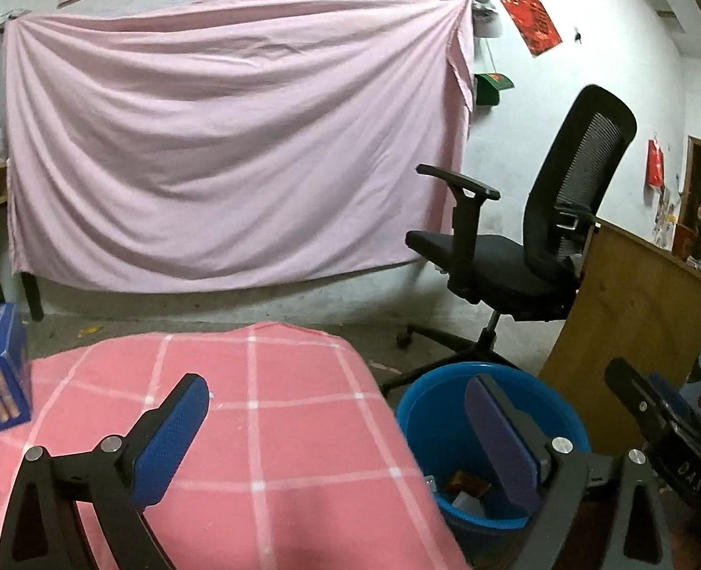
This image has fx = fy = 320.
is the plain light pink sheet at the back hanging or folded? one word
hanging

The pink checked cloth located at (279, 430) — depth? Reply in plain English.
Depth: 9.6 inches.

How distant is the point at (145, 450) from the pink checked cloth located at (279, 430)? Reply in plain English.
About 7.9 inches, straight-line.

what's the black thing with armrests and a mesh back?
an office chair

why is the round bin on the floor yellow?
the round bin is actually blue, not yellow.

